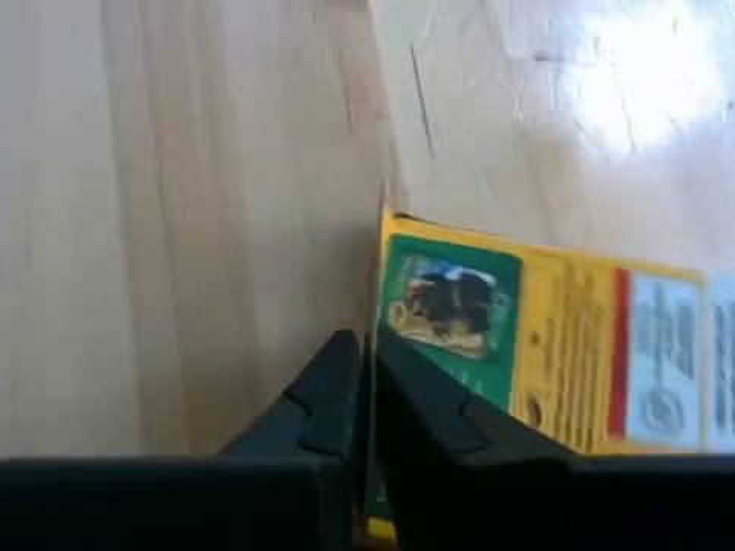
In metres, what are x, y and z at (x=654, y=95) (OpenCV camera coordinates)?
(0.109, -0.068, 0.198)

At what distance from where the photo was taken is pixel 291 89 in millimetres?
152

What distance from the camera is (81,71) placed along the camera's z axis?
5.12 inches

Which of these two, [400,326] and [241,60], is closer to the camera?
[400,326]

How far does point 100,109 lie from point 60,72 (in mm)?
14

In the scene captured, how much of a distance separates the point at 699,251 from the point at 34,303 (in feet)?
0.690

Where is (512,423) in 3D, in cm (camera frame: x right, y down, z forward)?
(1.9, 1.9, 6.7)

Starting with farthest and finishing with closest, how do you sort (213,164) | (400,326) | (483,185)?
(483,185) > (213,164) > (400,326)

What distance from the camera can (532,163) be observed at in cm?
17.2

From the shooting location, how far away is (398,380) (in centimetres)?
8.1

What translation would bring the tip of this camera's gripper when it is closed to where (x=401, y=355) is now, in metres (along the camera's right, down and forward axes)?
(0.005, -0.004, -0.019)

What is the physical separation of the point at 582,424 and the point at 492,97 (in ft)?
0.376

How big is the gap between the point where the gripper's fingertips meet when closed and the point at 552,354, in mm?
42

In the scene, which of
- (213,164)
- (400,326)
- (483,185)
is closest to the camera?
(400,326)

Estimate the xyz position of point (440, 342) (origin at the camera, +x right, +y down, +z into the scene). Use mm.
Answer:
(16, 15, 114)

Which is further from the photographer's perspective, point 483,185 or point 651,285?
point 483,185

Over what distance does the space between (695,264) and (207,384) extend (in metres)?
0.170

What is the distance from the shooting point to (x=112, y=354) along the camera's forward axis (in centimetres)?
11.8

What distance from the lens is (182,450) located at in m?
0.118

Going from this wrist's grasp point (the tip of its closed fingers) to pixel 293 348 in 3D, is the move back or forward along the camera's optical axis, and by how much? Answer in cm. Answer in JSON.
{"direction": "forward", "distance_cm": 2.4}

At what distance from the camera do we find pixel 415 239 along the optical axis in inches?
4.66

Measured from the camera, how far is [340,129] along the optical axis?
0.507 ft

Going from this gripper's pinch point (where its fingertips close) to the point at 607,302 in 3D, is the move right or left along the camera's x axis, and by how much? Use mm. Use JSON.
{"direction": "right", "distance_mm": 57}

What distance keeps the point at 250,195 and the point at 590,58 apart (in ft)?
0.461

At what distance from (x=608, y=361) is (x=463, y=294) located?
0.039 meters

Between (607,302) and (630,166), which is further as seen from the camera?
(630,166)

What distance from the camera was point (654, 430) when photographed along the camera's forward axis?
12.1cm
